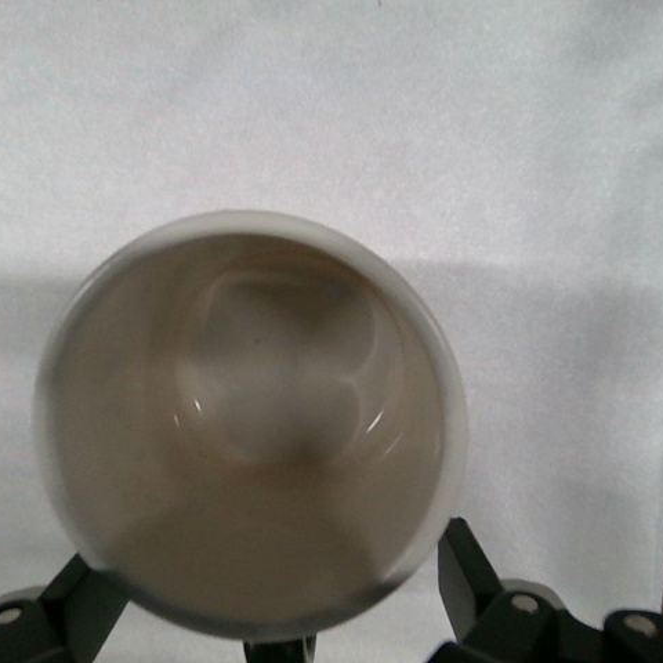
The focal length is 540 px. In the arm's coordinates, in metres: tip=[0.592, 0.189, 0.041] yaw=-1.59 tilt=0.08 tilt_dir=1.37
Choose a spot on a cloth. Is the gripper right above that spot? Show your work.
Cloth: pixel (513, 151)
Where the gripper would land: (285, 528)
Offset right in the image ≈ 0.074 m
Offset up in the image ≈ 0.117 m
Image right, in the arm's axes = (cos(yaw), sin(yaw)) = (cos(-1.59), sin(-1.59)) = (-0.019, -1.000)
Image up, in the arm's axes = (-sin(yaw), cos(yaw)) = (1.000, -0.019)
Move = offset right * image right + offset up * image up = 0.074 * (-0.019, -1.000) + 0.117 * (1.000, -0.019) = (0.116, -0.076) m
New position = tip + move = (0.592, 0.189) + (0.116, -0.076) = (0.708, 0.113) m
Distance to move = sqrt(0.116^2 + (-0.076)^2) = 0.139 m
Lined up (within 0.02 m)? 0.139 >= 0.02, so no
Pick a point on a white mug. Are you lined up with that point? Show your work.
White mug: pixel (252, 435)
Where the gripper would land: (285, 528)
Offset right in the image ≈ -0.013 m
Offset up in the image ≈ 0.024 m
Image right, in the arm's axes = (cos(yaw), sin(yaw)) = (cos(-1.59), sin(-1.59)) = (-0.019, -1.000)
Image up, in the arm's axes = (-sin(yaw), cos(yaw)) = (1.000, -0.019)
Move = offset right * image right + offset up * image up = -0.013 * (-0.019, -1.000) + 0.024 * (1.000, -0.019) = (0.024, 0.013) m
New position = tip + move = (0.592, 0.189) + (0.024, 0.013) = (0.616, 0.202) m
Distance to move = sqrt(0.024^2 + 0.013^2) = 0.027 m
Lined up (within 0.02 m)? 0.027 >= 0.02, so no
